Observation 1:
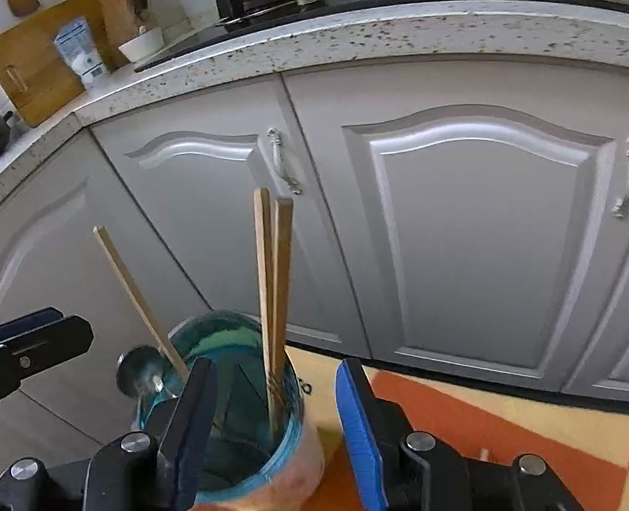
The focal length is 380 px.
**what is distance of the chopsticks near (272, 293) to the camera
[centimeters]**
Roughly 20.0 cm.

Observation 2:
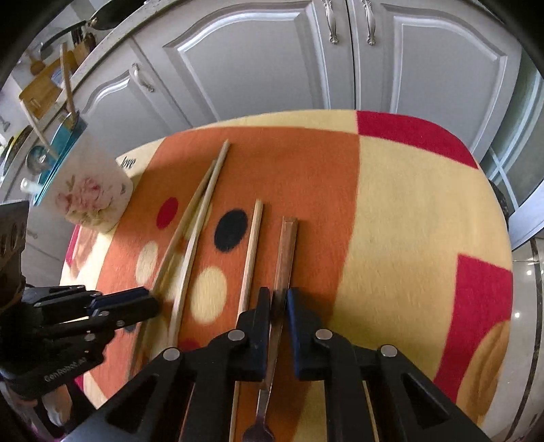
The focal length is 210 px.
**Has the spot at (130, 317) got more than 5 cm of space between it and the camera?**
Yes.

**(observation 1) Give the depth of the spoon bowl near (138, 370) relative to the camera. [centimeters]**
Roughly 22.4 cm.

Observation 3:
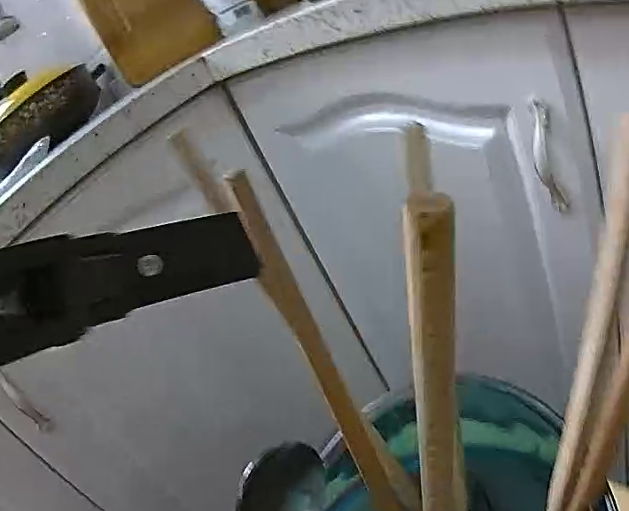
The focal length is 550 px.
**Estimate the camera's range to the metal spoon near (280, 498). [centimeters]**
Roughly 16.4 cm.

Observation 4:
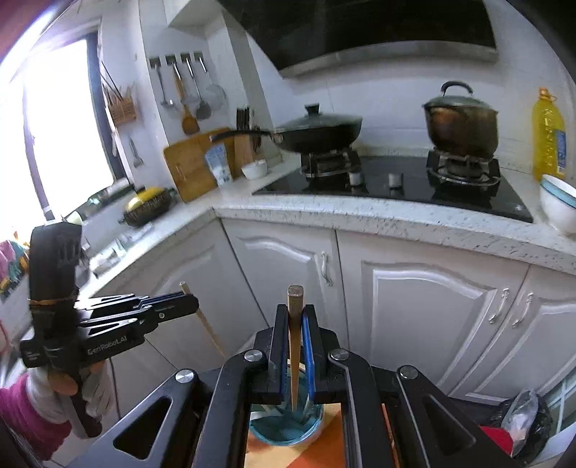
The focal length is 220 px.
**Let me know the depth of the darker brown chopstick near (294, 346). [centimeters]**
Roughly 11.3 cm.

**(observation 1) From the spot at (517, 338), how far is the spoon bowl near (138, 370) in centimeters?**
Roughly 60.5 cm.

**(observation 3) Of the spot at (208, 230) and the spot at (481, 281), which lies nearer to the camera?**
The spot at (208, 230).

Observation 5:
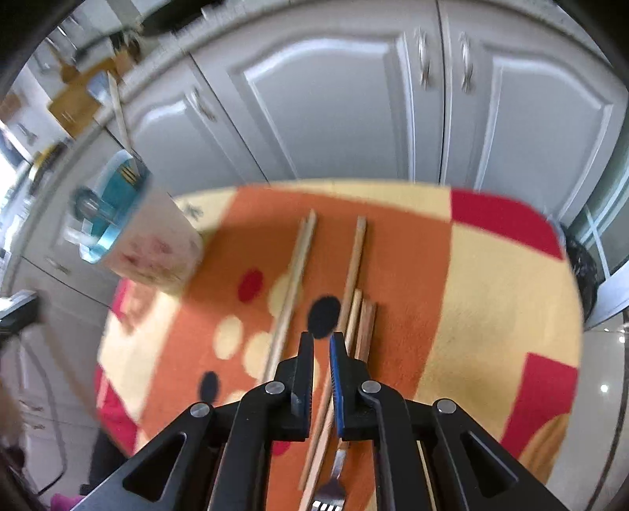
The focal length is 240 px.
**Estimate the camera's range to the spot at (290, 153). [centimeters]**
Roughly 52.0 cm.

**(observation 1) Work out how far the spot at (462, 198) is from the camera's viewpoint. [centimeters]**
Roughly 45.0 cm.

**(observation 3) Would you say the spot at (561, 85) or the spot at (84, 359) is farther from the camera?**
The spot at (84, 359).

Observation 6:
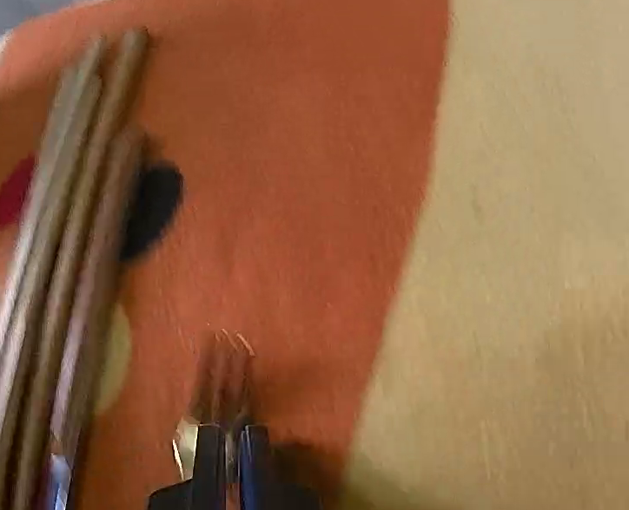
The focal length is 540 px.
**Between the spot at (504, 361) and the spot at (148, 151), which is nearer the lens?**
The spot at (504, 361).

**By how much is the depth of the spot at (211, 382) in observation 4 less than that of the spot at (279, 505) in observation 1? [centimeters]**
17.8 cm.

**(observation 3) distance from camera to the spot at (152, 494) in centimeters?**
Roughly 66.5 cm.

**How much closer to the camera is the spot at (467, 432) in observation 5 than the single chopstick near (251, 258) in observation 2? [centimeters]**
9.2 cm.

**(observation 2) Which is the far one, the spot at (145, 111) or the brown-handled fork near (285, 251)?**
The spot at (145, 111).

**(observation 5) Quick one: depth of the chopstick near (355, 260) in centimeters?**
Roughly 20.4 cm.

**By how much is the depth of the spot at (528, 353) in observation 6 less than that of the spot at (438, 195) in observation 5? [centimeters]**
9.8 cm.

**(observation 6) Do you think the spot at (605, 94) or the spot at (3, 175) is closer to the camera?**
The spot at (605, 94).

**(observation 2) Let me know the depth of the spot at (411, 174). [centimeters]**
Roughly 13.7 cm.

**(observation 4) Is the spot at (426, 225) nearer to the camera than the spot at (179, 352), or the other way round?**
The spot at (426, 225).

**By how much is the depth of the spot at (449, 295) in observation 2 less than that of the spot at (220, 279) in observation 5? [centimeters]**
14.7 cm.

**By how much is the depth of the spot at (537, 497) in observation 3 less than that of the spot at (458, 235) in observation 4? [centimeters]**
12.5 cm.

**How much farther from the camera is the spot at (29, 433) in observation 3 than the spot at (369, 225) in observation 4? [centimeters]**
15.9 cm.

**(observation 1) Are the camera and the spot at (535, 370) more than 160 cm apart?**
No.

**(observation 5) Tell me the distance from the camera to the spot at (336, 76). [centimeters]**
Roughly 31.3 cm.

